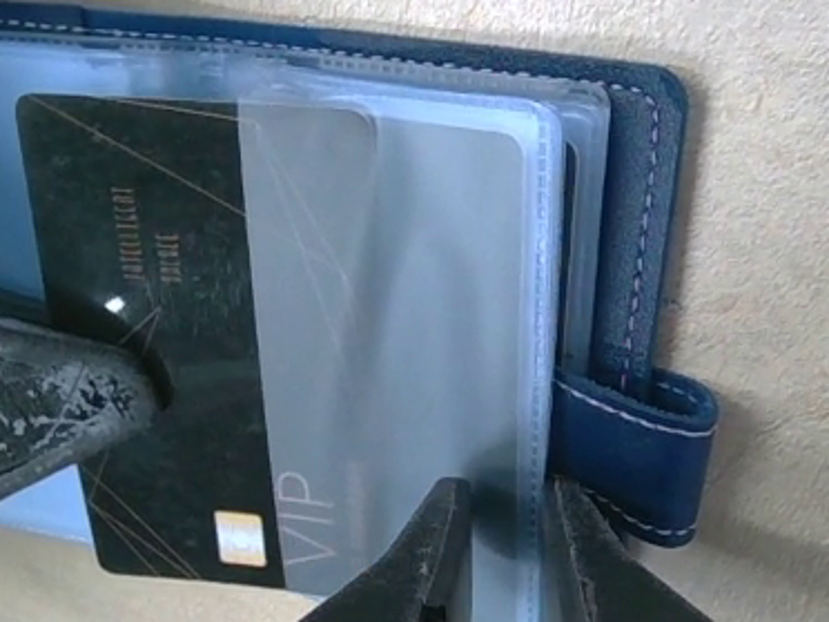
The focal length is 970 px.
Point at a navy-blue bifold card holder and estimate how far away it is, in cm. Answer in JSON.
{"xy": [355, 212], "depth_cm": 13.8}
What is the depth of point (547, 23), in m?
0.133
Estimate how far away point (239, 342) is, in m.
0.154
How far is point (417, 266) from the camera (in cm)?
13.8
